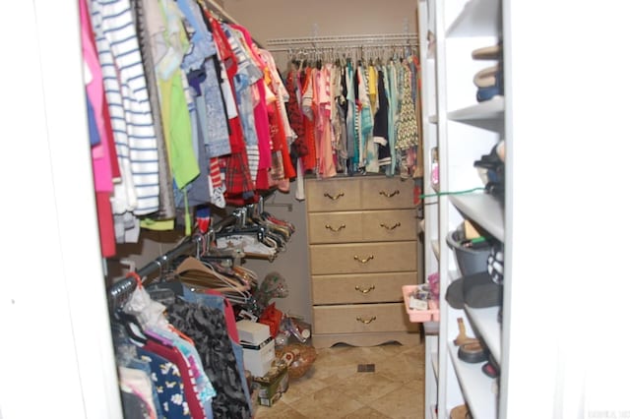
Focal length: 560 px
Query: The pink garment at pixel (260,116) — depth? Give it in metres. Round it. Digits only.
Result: 2.96
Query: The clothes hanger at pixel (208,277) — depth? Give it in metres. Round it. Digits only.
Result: 3.25
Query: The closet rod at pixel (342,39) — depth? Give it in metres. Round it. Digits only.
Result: 4.33
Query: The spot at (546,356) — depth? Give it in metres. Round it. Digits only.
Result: 1.55
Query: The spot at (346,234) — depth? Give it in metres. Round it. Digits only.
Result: 4.20
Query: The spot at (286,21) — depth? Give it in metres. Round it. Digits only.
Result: 4.42
